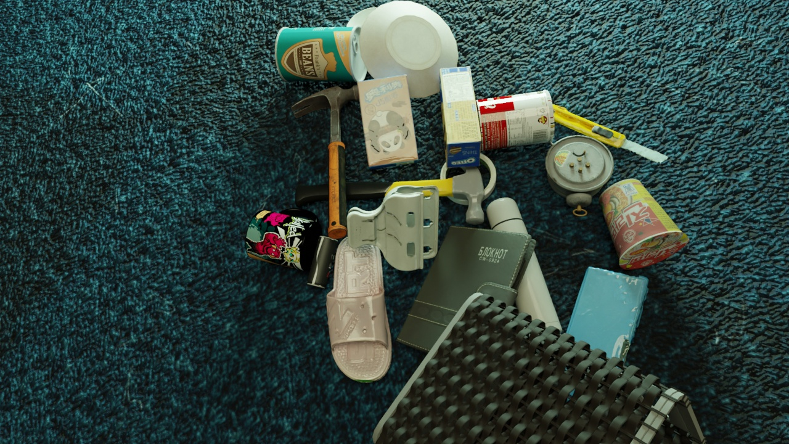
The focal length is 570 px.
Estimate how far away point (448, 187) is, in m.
0.933
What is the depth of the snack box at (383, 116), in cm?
97.9
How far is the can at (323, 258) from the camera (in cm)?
91.9
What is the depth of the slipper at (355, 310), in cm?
87.5
